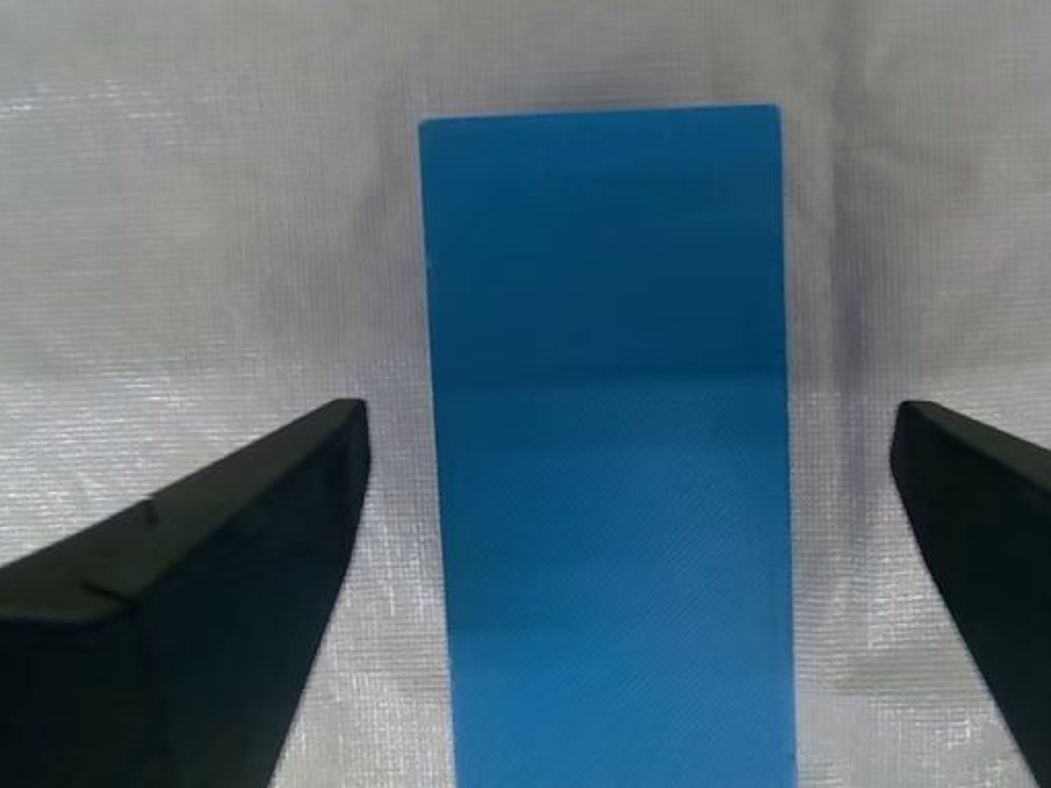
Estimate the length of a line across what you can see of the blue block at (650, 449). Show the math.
Actual span ≈ 3.8 cm
Edges: (438, 455), (789, 446)
Span in pixels = √((789 − 438)² + (455 − 446)²) = 351 px
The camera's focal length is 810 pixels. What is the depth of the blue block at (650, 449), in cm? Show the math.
Distance from the camera = focal length × actual span / span in pixels = 810 × 3.8 / 351 = 8.8 cm
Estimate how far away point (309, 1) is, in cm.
12.0
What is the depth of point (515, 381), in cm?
8.8
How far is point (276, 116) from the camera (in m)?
0.121
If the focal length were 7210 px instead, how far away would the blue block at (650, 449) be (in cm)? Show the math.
Distance from the camera = focal length × actual span / span in pixels = 7210 × 3.8 / 351 = 78.1 cm
